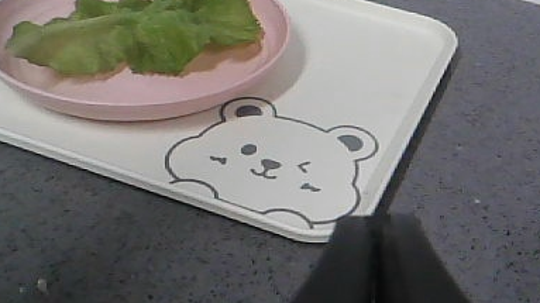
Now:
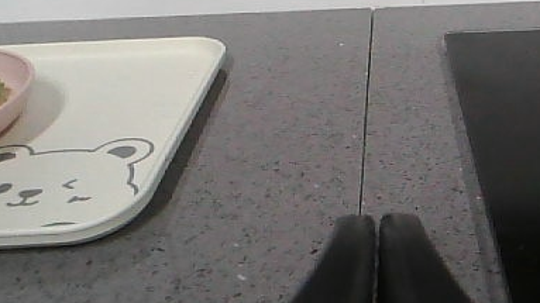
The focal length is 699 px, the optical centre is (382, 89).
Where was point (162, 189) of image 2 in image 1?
[381, 203]
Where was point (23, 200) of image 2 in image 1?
[264, 171]
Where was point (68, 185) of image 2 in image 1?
[302, 167]
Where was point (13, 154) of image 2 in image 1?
[260, 110]
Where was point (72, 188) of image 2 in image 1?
[305, 171]
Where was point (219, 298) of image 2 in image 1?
out of view
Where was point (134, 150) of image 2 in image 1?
[361, 144]
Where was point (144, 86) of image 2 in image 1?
[376, 63]
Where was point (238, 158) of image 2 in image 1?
[452, 188]
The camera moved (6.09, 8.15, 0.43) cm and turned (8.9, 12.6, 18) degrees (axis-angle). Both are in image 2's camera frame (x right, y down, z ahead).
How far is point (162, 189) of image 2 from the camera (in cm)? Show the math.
In image 1: (381, 203)
Lens distortion: small
With the camera's turn undone = (381, 203) rotated by (-8.9, -12.6, -18) degrees = (280, 340)
Shift in y = 340 - 189 = 151 px
Pixels from centre = 340 - 89 = 251 px
Depth = (focal length × move down - pixels from centre × move ahead) / shift = (699 × 8.15 - 251 × 0.43) / 151 = (5696.85 - 107.93) / 151 = 5588.92 / 151 = 37.0 cm
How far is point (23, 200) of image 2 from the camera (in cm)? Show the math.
In image 1: (264, 171)
Lens distortion: small
With the camera's turn undone = (264, 171) rotated by (-8.9, -12.6, -18) degrees = (145, 353)
Shift in y = 353 - 200 = 153 px
Pixels from centre = 353 - 89 = 264 px
Depth = (focal length × move down - pixels from centre × move ahead) / shift = (699 × 8.15 - 264 × 0.43) / 153 = (5696.85 - 113.52) / 153 = 5583.33 / 153 = 36.5 cm
